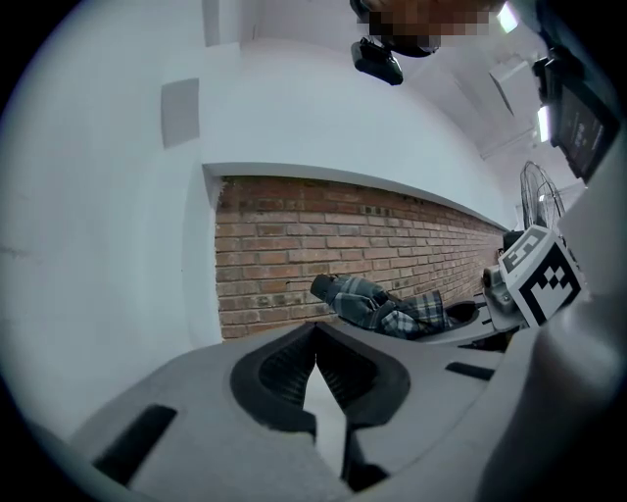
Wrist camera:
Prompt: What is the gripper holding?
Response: It seems to be holding a thin, pale, flat object between its black fingers.

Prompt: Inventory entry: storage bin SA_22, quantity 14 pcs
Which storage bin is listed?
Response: The storage bin listed is SA_22.

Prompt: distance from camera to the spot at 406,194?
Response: 0.861 metres

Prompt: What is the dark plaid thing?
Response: Bunched-up plaid fabric

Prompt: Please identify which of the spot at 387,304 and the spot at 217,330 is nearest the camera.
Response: the spot at 387,304

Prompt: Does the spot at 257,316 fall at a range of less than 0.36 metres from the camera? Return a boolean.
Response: false

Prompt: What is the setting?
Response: Indoor room with white and brick walls

